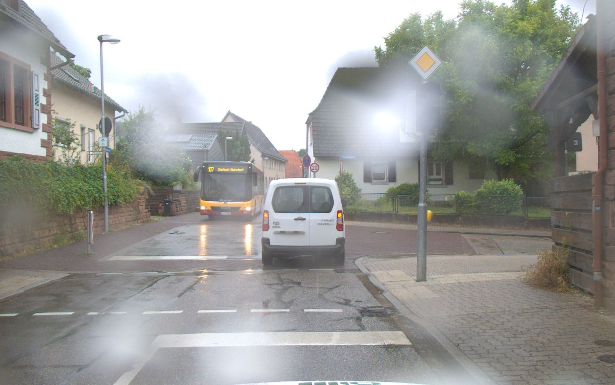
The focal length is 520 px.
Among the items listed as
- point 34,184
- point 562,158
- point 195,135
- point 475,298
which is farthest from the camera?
point 195,135

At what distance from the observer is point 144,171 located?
34.6 metres

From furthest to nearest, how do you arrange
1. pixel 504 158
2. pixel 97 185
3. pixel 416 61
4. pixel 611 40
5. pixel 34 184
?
pixel 504 158, pixel 97 185, pixel 34 184, pixel 416 61, pixel 611 40

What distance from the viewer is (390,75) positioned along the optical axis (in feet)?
28.7

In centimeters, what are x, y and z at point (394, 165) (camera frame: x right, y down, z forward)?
(521, -142, 3271)

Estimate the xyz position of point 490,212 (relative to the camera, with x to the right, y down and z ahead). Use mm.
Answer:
(7476, 943, 21769)

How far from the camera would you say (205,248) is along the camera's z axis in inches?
541

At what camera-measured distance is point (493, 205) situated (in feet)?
71.4

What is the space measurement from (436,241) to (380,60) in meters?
9.08

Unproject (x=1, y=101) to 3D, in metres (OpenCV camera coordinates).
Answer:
(-9.43, -2.54, 15.68)

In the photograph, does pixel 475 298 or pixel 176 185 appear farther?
pixel 176 185

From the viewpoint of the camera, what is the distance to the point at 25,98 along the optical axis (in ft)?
55.1

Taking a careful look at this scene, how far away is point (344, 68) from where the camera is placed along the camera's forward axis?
8.76 metres

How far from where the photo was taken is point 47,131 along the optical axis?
17.9m

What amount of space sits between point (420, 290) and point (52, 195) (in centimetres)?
1031

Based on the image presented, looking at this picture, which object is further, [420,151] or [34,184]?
[420,151]

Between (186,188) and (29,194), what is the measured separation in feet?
78.0

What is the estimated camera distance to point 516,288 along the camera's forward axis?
7.60 meters

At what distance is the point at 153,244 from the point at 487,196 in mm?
13990

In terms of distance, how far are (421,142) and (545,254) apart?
76.6 ft

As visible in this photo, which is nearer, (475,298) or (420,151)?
(475,298)

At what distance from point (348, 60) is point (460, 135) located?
22906mm

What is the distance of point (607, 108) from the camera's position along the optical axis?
5805 millimetres
